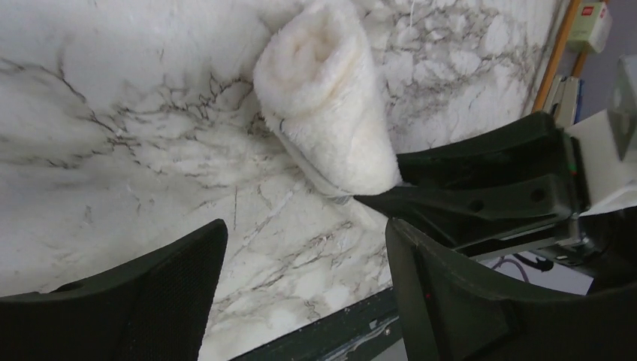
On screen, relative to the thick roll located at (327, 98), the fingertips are lower.
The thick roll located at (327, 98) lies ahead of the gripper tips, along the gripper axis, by 5 cm.
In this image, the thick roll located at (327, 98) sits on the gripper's right.
